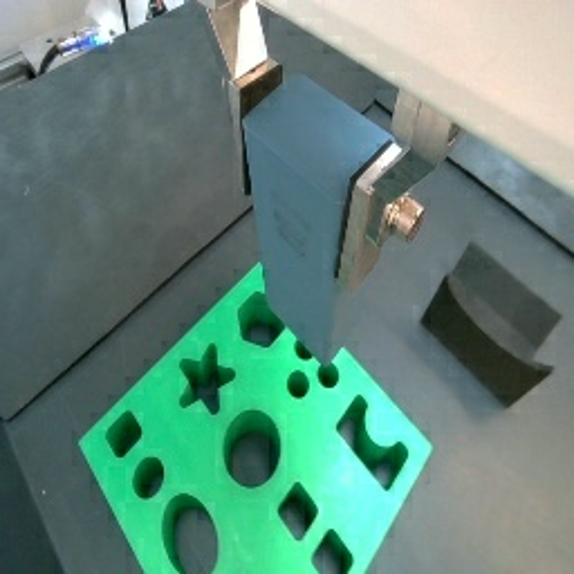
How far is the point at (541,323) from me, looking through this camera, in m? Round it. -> 0.43m
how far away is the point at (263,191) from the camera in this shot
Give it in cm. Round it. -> 14cm
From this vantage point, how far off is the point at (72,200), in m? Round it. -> 0.38m
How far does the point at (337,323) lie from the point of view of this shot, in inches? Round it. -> 7in
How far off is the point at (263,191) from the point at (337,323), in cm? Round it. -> 6cm
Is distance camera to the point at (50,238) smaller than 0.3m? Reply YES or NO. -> NO
